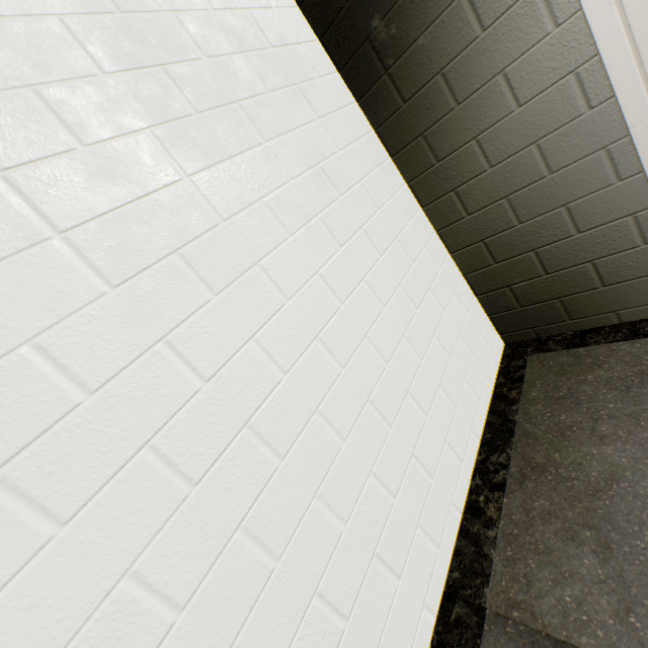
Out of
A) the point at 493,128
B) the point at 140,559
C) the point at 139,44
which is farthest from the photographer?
the point at 493,128

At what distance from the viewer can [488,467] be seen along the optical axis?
158cm

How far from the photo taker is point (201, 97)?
43.9 inches

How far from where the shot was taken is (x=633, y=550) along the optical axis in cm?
104

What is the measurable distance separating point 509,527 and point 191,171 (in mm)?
1780

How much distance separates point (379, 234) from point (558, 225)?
35.6 inches

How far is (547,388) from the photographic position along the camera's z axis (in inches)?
67.7

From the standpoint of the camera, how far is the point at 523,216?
167cm

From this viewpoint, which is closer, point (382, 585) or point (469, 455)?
point (382, 585)

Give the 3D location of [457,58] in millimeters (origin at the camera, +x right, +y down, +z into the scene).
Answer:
(586, -1169, 1425)

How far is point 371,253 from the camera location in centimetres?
151

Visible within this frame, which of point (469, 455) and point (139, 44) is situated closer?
point (139, 44)

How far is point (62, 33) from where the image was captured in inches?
34.5

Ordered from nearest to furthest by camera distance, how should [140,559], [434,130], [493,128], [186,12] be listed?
[140,559] < [186,12] < [493,128] < [434,130]

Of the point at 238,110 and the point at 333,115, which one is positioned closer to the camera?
the point at 238,110

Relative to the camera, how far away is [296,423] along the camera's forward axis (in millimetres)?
1049

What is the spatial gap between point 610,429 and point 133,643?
1.76m

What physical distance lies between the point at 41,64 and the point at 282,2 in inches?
48.6

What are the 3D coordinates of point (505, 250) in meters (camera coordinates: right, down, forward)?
(1.02, -0.41, 1.82)

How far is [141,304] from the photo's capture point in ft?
2.77

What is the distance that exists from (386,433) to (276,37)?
70.2 inches

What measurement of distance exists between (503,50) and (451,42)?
8.7 inches

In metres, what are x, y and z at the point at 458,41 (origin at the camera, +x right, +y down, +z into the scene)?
(0.57, -1.21, 1.39)
